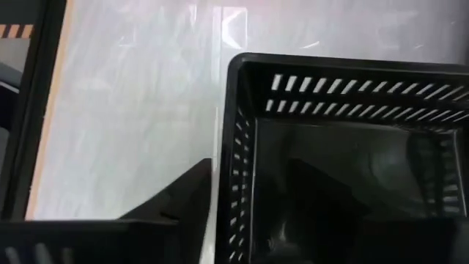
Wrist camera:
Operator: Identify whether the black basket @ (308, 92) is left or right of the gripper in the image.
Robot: right
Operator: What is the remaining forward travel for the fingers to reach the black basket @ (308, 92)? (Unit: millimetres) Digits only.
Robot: 11
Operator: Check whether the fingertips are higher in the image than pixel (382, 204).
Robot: yes
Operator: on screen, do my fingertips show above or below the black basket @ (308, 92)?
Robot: below
